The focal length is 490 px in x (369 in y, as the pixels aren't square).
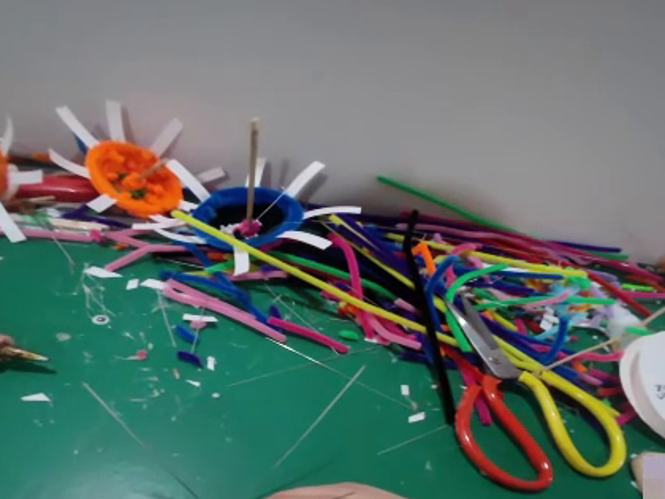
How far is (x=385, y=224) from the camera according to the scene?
483 mm

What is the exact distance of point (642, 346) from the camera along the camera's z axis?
0.360 meters

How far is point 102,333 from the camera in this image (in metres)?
0.310

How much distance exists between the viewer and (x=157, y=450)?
0.238m

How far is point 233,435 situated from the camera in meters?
0.255

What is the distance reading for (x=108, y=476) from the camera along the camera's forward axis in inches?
8.63

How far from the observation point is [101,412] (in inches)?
9.99

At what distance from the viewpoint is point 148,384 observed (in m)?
0.279

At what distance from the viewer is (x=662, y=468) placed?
29.2 cm
